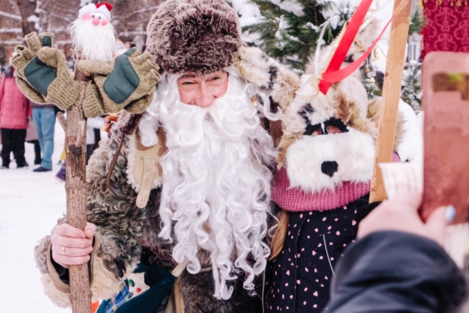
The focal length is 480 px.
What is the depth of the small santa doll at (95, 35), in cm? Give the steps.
Endpoints: (92, 3), (92, 60)
Real span ≈ 18.5 cm
Span in pixels = 60 − 3 = 57 px
Distance from the camera = focal length × real span / span in pixels = 480 × 18.5 / 57 = 155.8 cm
